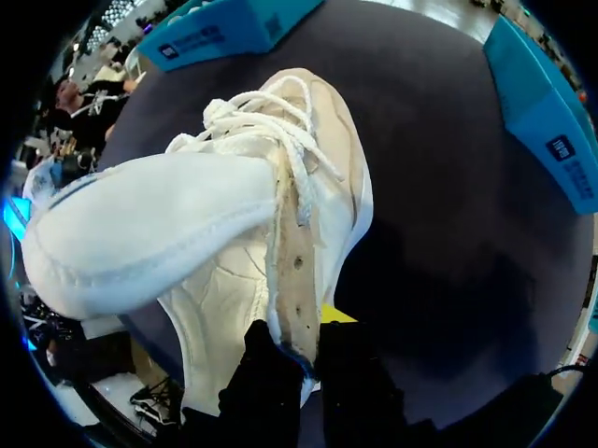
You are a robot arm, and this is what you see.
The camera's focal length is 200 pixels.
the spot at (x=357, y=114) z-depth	20.2 cm
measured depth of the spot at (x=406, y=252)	18.8 cm
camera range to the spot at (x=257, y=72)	23.0 cm
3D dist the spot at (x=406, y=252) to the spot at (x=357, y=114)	16.9 cm
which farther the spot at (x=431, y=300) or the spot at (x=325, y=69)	The spot at (x=325, y=69)
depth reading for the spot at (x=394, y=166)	19.3 cm
